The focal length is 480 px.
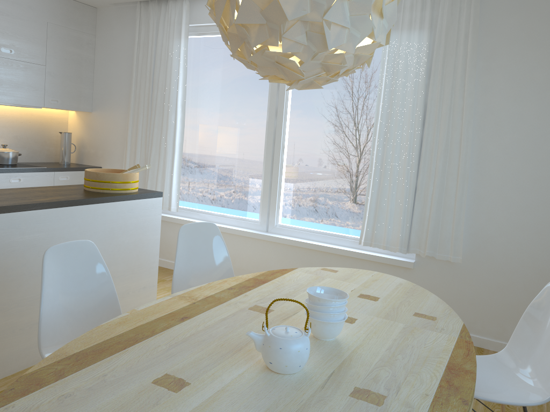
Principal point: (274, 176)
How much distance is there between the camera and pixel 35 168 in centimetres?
460

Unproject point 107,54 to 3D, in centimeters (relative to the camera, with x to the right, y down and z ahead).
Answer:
(-184, -134, 522)

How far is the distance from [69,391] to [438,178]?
2.93 m

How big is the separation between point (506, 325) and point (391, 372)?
241cm

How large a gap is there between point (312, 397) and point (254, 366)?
8.6 inches

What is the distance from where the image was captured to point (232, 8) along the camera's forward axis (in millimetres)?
1415

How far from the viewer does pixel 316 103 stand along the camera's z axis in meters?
4.16

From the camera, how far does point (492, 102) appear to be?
3.42 meters

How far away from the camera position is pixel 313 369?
1.43 meters

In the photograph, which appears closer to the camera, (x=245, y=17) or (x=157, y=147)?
(x=245, y=17)

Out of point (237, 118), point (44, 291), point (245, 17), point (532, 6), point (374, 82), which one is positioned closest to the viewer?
point (245, 17)

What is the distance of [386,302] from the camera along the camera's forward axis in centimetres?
211

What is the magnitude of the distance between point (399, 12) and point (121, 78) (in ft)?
9.84

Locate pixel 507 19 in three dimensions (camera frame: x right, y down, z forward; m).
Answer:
(1.64, -1.11, 3.35)

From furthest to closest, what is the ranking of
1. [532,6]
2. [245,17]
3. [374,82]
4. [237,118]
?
[237,118] > [374,82] > [532,6] > [245,17]

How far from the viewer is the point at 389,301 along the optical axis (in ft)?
6.98

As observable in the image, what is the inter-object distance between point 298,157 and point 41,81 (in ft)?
8.93

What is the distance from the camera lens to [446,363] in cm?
154

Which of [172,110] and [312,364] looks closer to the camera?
[312,364]

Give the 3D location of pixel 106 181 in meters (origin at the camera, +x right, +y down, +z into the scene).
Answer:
(-1.17, 0.04, 3.28)

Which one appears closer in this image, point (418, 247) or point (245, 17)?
point (245, 17)

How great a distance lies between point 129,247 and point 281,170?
1.57 meters

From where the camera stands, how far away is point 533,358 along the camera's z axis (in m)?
2.05
